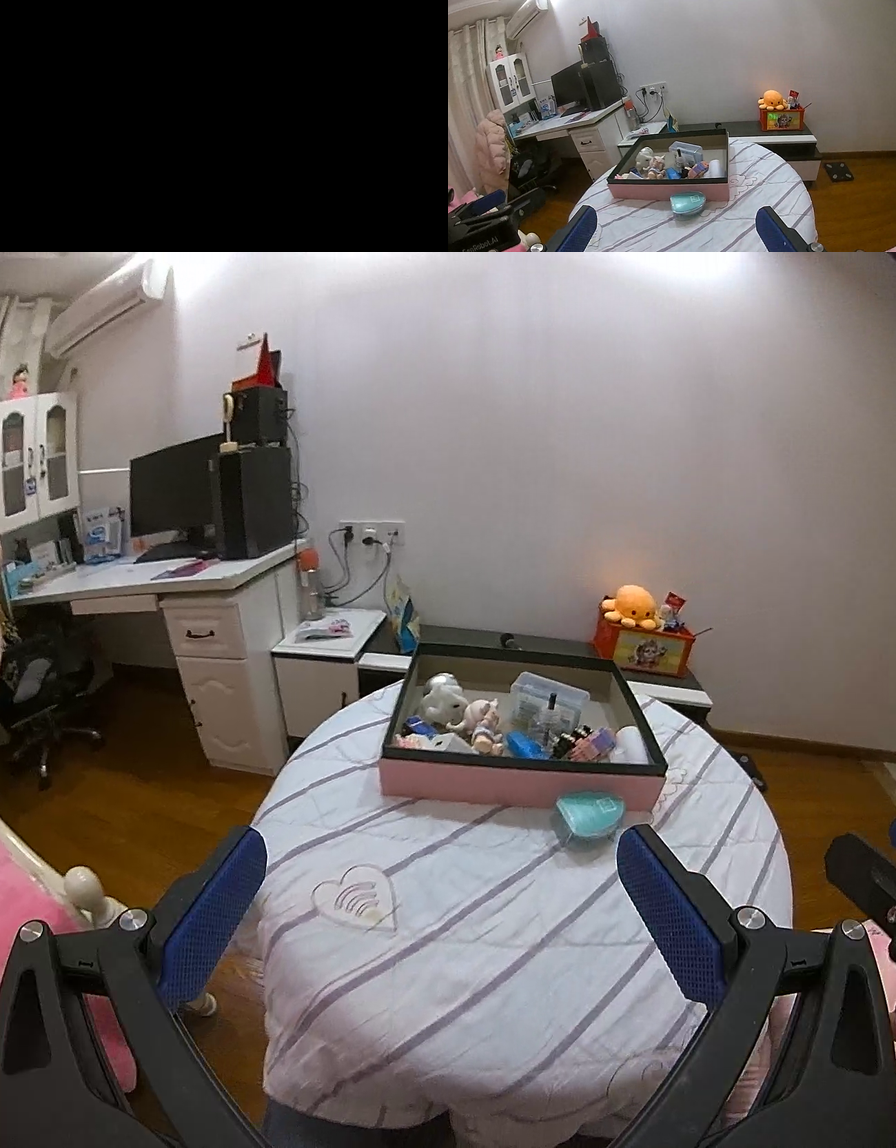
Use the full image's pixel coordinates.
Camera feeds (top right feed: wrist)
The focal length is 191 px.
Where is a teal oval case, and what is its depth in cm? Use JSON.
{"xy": [688, 203], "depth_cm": 36.0}
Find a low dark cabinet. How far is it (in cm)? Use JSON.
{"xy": [780, 135], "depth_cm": 116.0}
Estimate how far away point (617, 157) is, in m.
1.483
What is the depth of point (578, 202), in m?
0.462
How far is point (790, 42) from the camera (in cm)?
104.4
